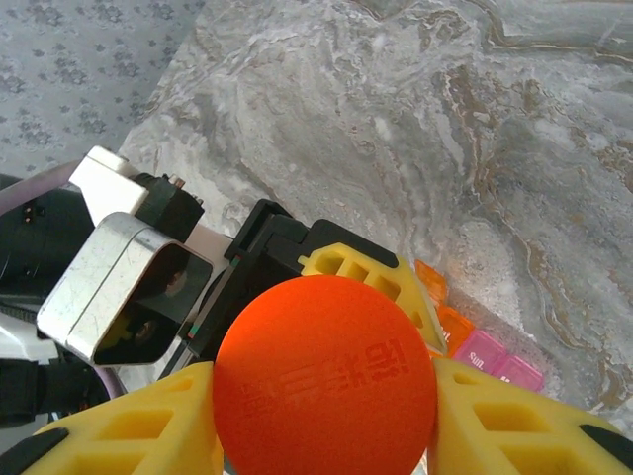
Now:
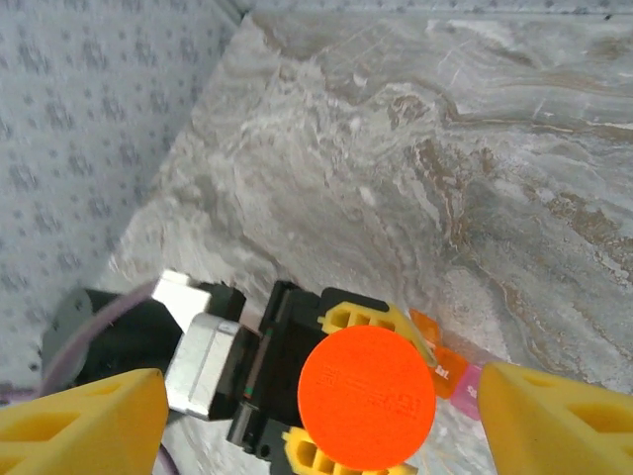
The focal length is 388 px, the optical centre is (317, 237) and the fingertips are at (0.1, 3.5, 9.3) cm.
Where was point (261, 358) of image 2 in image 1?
[218, 293]
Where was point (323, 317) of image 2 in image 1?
[307, 257]
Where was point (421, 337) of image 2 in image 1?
[427, 296]
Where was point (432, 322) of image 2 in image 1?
[439, 277]
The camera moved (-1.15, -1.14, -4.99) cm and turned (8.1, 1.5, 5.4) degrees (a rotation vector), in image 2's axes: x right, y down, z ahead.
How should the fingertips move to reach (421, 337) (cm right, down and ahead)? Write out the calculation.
Match in image 1: (427, 296)
Lens distortion: small
Corrected for the turn = (427, 296) rotated by (-8.1, -1.5, -5.4) degrees = (427, 342)
Parallax in x = 427 − 421 = 6 px, too small to triangulate
Estimated depth ≈ 21.1 cm
Right of the camera = (x − centre x) × depth / focal length = (421 − 317) × 21.1 / 388 = 5.7 cm
Down from the camera = (y − centre y) × depth / focal length = (337 − 237) × 21.1 / 388 = 5.4 cm
Offset = (right, down, depth) − fingertips = (5.7, 5.4, 21.1) − (0.1, 3.5, 9.3) = (5.6, 1.9, 11.8) cm
Would closing now pinch that exact spot? no
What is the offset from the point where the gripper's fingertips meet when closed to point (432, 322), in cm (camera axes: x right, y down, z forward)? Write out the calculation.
Match in image 1: (439, 277)
Lens distortion: small
Corrected for the turn = (439, 277) rotated by (-8.1, -1.5, -5.4) degrees = (436, 321)
Parallax in x = 436 − 432 = 4 px, too small to triangulate
Estimated depth ≈ 33.1 cm
Right of the camera = (x − centre x) × depth / focal length = (432 − 317) × 33.1 / 388 = 9.8 cm
Down from the camera = (y − centre y) × depth / focal length = (322 − 237) × 33.1 / 388 = 7.3 cm
Offset = (right, down, depth) − fingertips = (9.8, 7.3, 33.1) − (0.1, 3.5, 9.3) = (9.7, 3.8, 23.8) cm
Would closing now pinch that exact spot? no
